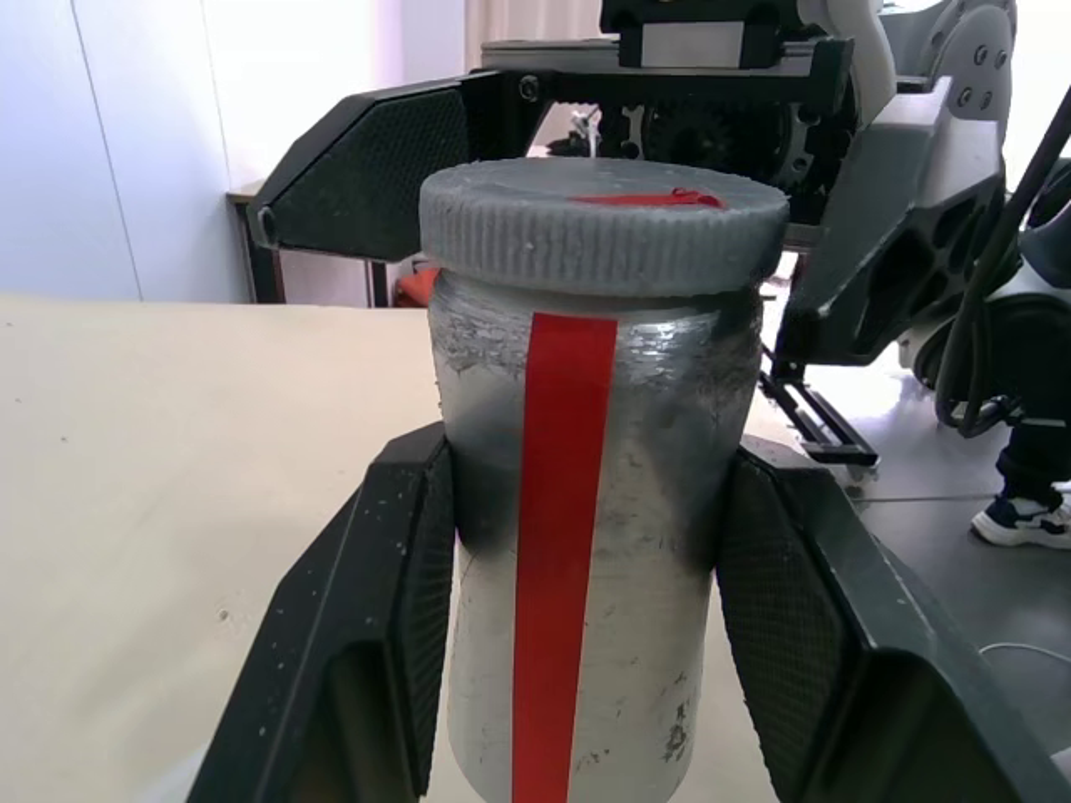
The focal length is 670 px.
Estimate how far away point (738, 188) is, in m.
0.083
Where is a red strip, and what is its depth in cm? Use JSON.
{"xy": [571, 350], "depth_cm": 7.2}
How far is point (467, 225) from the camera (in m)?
0.073
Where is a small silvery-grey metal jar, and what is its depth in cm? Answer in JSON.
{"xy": [656, 250], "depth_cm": 6.7}
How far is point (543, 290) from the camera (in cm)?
7.2
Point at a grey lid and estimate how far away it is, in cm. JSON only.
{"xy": [499, 221], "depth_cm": 6.9}
